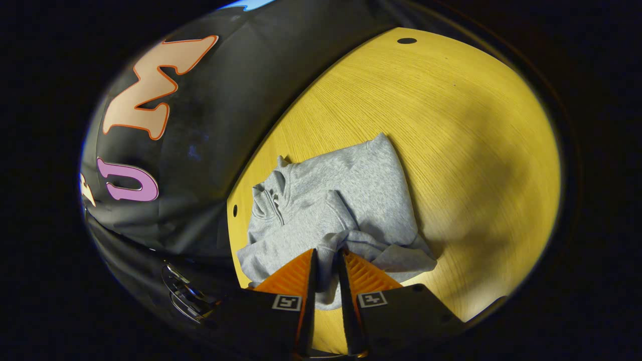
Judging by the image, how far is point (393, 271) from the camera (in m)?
0.12

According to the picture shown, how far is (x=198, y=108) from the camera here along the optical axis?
26.2 centimetres

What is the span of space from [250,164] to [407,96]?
535mm

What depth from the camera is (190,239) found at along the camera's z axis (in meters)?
0.54

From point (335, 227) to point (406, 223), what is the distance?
0.09 meters

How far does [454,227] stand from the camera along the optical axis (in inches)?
5.03

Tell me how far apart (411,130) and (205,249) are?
3.178 feet

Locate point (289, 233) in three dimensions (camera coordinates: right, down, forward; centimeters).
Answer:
(-6.1, 10.5, 28.6)

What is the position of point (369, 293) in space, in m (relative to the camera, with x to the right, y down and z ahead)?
(0.025, 0.064, 0.062)

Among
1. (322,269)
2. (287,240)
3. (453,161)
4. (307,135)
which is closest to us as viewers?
(322,269)

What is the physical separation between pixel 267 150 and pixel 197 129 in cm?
23.0

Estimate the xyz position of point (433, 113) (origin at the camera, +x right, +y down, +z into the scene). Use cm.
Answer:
(15.4, -11.2, 16.1)

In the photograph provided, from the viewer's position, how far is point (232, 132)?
393mm

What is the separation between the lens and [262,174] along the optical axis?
45.5cm

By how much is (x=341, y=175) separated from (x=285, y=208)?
152 millimetres

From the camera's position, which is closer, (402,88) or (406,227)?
(406,227)

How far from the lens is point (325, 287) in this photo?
100 mm

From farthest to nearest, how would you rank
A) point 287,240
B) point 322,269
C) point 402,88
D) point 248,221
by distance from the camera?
point 248,221 → point 287,240 → point 402,88 → point 322,269

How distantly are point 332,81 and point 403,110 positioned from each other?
22.9cm

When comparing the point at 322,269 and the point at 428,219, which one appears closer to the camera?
the point at 322,269

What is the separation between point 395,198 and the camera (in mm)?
162

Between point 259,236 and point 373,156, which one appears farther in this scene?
point 259,236

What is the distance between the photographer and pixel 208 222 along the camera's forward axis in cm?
59.5
